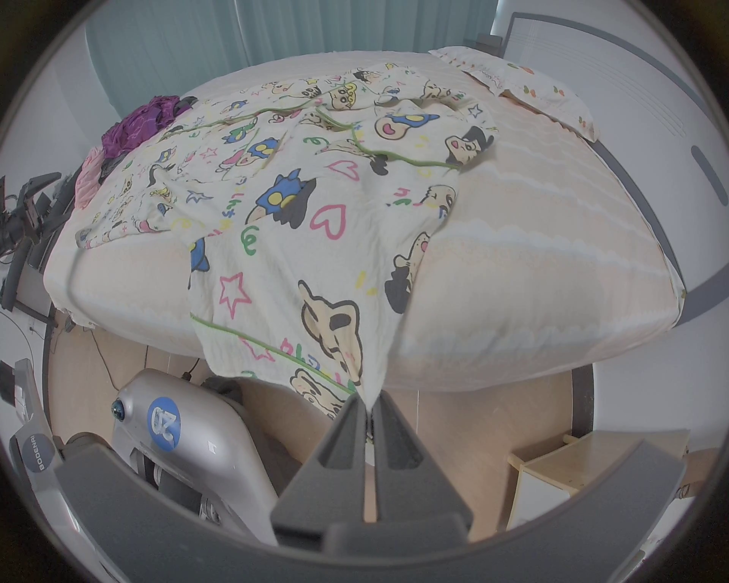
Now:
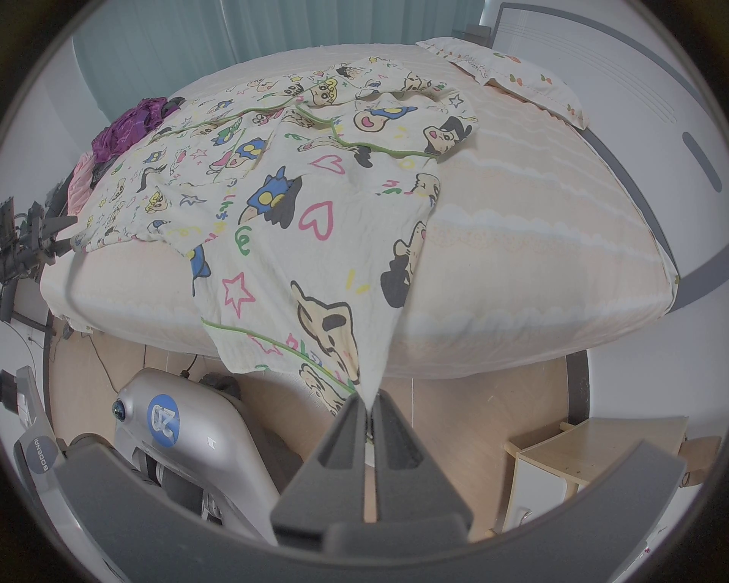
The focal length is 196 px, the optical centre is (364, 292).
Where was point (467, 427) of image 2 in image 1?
[472, 440]
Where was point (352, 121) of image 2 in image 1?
[373, 127]
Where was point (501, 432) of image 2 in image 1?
[505, 444]
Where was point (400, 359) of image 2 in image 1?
[419, 376]
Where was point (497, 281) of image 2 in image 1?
[521, 298]
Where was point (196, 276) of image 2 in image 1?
moved
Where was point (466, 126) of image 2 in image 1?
[488, 137]
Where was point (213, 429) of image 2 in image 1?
[215, 436]
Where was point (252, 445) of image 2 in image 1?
[255, 453]
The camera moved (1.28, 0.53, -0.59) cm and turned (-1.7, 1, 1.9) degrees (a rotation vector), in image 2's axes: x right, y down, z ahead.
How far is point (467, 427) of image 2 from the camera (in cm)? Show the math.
Match in image 1: (472, 440)
Lens distortion: too large to triangulate
Depth by eye ≈ 41.7 cm
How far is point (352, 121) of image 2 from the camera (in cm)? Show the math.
Match in image 1: (373, 127)
Lens distortion: too large to triangulate
Depth by eye ≈ 14.0 cm
